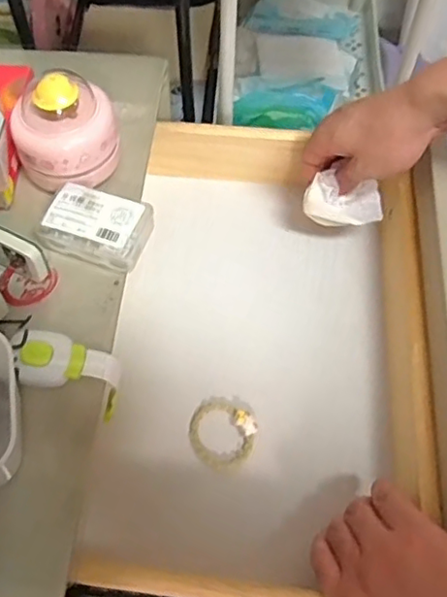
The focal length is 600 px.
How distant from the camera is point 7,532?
0.363 m

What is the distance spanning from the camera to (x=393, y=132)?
0.479 metres

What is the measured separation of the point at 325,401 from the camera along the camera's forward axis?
0.542 meters

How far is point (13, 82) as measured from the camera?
0.496m

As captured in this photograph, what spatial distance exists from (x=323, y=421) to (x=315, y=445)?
0.84 inches

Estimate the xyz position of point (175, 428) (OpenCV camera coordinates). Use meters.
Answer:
(-0.044, 0.114, 0.532)

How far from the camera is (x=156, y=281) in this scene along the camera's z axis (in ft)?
2.018

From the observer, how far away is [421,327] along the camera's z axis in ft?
1.691

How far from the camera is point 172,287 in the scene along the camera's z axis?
0.612m

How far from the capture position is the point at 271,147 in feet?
2.018

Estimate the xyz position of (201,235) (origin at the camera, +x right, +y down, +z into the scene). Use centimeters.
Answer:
(-2.6, -6.8, 64.1)

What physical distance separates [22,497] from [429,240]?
38.4cm

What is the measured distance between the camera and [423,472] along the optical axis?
1.491 ft

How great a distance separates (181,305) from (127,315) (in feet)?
0.181

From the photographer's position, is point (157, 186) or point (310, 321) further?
point (157, 186)

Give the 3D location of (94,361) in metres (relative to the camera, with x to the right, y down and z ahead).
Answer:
(-0.090, 0.043, 0.412)

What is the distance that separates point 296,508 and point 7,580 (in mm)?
248

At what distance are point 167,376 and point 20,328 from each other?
0.557 ft

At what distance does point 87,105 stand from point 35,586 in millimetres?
335
